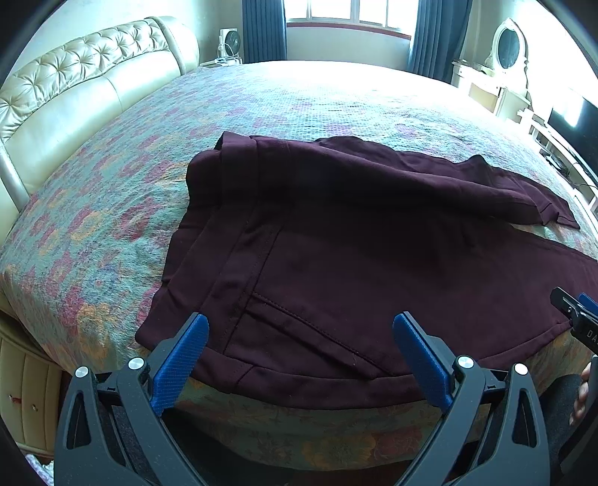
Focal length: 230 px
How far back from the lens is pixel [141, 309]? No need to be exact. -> 20 centimetres
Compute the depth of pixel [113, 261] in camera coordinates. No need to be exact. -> 23 centimetres
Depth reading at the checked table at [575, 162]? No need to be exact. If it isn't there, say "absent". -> absent
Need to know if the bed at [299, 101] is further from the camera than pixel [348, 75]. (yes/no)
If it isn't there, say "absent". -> No
